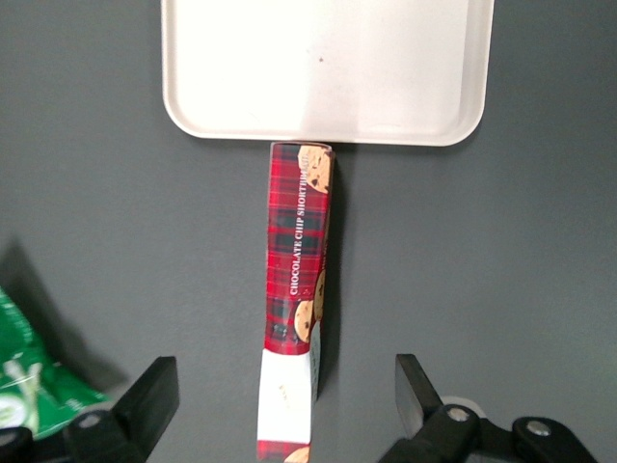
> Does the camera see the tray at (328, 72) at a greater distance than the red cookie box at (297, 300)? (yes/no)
Yes
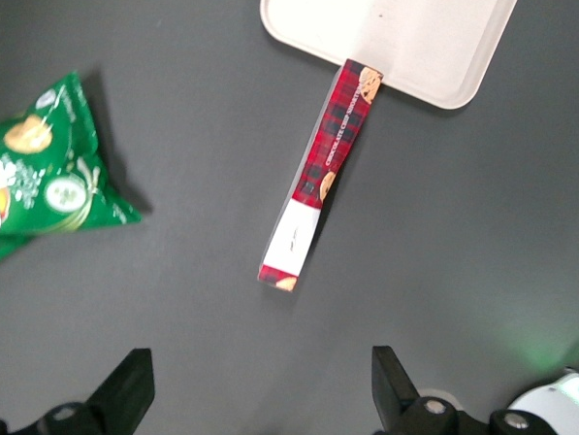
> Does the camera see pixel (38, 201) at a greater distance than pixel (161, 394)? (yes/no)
No
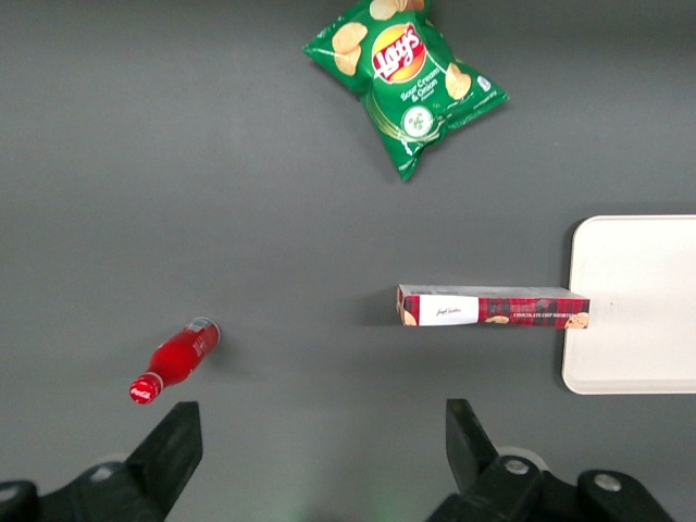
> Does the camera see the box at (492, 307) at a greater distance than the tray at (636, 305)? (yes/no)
No
